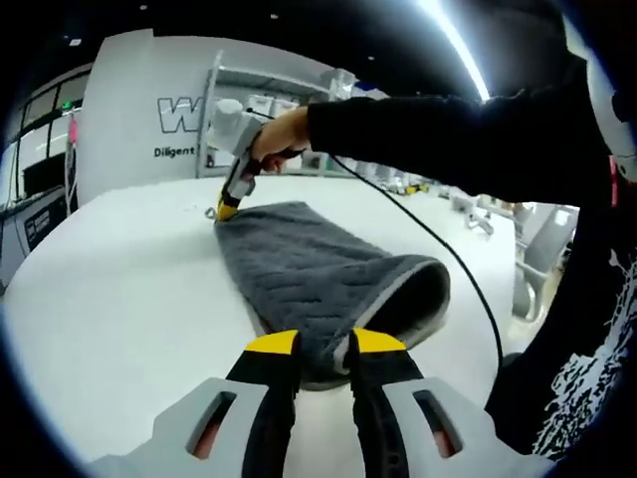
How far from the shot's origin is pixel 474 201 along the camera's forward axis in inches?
35.51

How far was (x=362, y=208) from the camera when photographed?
2.093 feet

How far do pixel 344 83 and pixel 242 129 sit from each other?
289.9 centimetres

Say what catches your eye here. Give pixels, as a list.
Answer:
- white table (109, 299)
- towel (308, 274)

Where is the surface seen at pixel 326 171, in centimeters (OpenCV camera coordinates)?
(6.1, -89.9, 275.3)

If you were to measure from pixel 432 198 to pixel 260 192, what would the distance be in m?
1.07

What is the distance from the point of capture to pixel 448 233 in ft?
1.72

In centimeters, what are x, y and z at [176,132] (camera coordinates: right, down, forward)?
(-170.0, -123.1, 179.9)

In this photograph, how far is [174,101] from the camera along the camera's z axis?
1.60 metres

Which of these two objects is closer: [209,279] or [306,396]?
[306,396]

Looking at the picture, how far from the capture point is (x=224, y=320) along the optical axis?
15.9 centimetres

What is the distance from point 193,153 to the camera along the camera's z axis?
204.0 cm

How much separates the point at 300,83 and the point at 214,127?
238.4 centimetres

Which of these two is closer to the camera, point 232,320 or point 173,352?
point 173,352

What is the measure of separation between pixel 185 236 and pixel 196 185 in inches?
21.86

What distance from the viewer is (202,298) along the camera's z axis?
0.18m

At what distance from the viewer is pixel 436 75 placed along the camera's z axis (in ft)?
7.84

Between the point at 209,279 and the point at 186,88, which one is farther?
the point at 186,88
